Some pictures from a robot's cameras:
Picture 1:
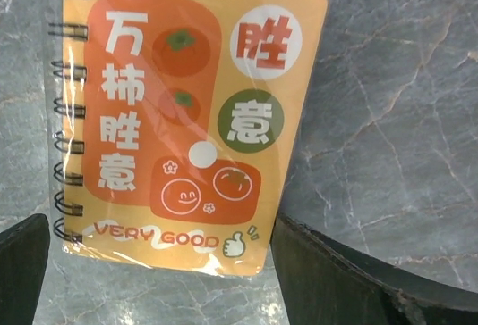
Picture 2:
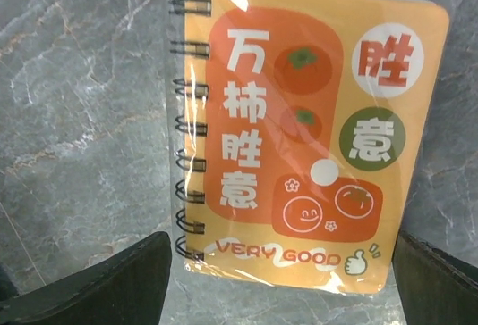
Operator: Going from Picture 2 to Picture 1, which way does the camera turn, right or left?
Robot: Right
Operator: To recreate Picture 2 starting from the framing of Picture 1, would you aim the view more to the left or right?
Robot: Left
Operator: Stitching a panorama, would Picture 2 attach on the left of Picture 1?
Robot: Yes
